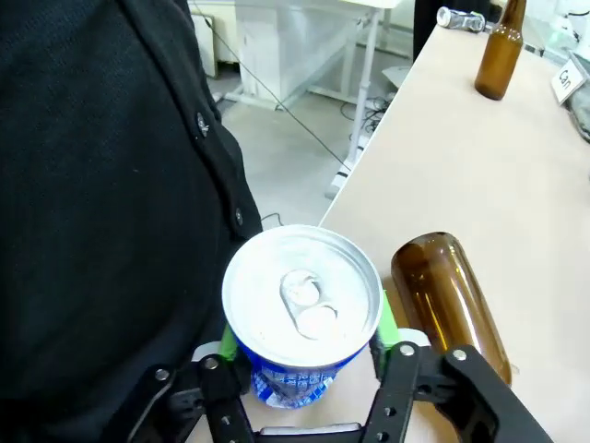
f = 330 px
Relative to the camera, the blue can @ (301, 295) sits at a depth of 0.10 m.
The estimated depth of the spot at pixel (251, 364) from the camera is 0.11 m.
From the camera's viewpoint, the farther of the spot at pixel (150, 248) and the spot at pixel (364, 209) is the spot at pixel (364, 209).
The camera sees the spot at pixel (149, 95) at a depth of 0.16 m.
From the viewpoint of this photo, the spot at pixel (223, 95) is 2.01 m away.
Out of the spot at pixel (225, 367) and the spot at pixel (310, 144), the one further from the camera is the spot at pixel (310, 144).
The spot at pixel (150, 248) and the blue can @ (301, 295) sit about 0.11 m from each other.
